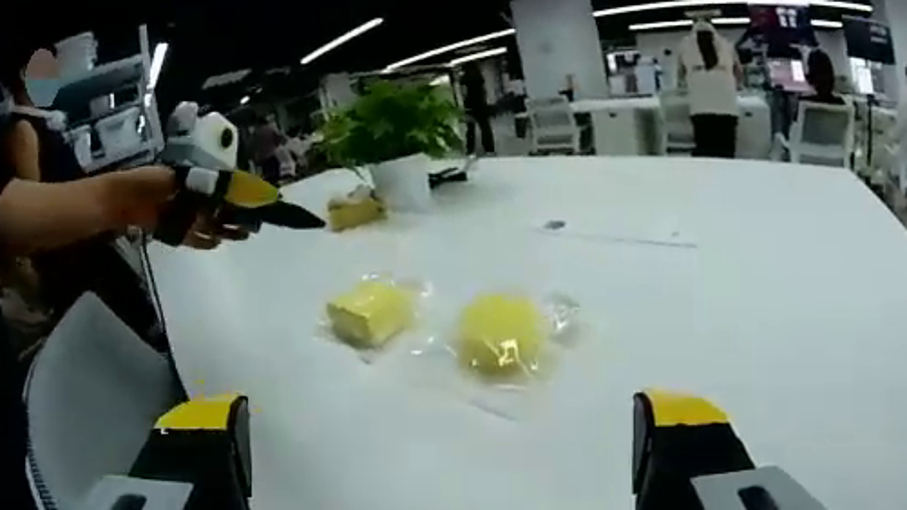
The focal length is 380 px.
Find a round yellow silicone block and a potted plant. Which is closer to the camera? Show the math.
Round yellow silicone block: at (502, 328), depth ≈ 33.7 cm
Potted plant: at (402, 125), depth ≈ 86.9 cm
Depths: 33.7 < 86.9
Closer to the camera: round yellow silicone block
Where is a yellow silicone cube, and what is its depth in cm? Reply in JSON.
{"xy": [370, 311], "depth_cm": 40.7}
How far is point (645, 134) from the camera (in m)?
2.87
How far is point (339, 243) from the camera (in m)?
0.80
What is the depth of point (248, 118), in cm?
505.0
